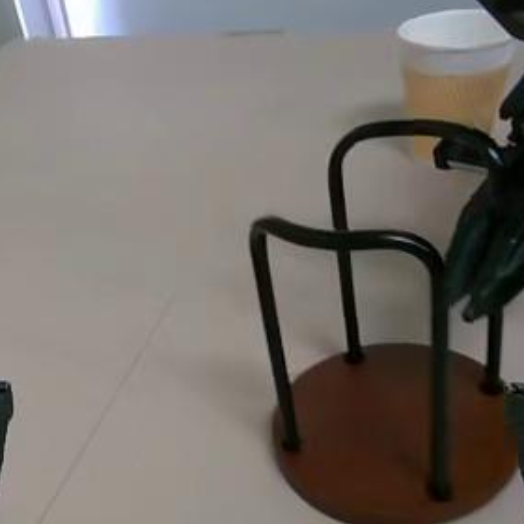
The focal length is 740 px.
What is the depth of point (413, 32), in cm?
48.8
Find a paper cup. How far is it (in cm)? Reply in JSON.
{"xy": [455, 53], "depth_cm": 43.6}
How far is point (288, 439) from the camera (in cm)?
31.1
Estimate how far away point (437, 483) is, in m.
0.278
